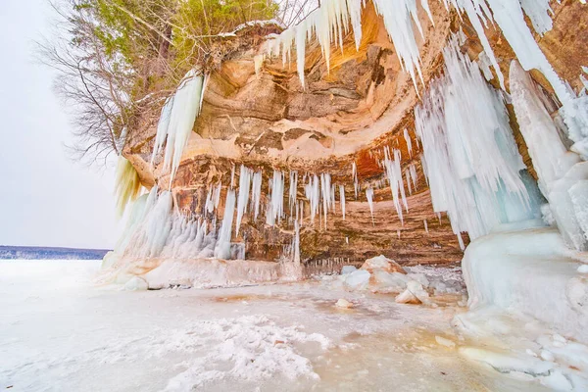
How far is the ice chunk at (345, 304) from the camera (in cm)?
304.0
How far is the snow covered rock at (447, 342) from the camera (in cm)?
167.4
